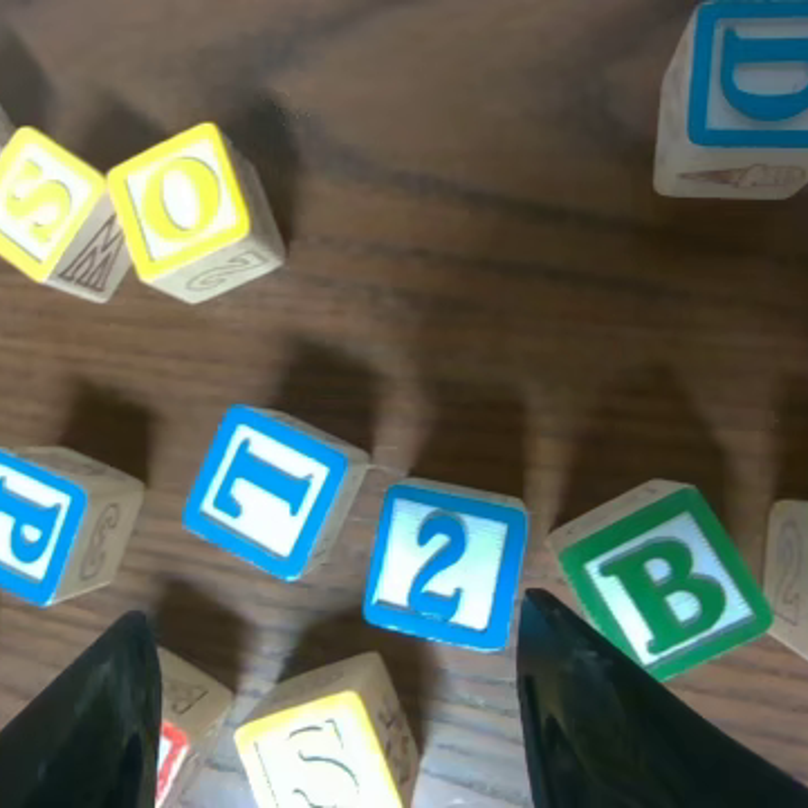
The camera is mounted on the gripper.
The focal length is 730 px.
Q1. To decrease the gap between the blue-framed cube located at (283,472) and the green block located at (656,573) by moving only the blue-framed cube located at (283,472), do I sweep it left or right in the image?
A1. right

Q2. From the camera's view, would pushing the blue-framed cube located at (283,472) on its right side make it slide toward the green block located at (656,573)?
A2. no

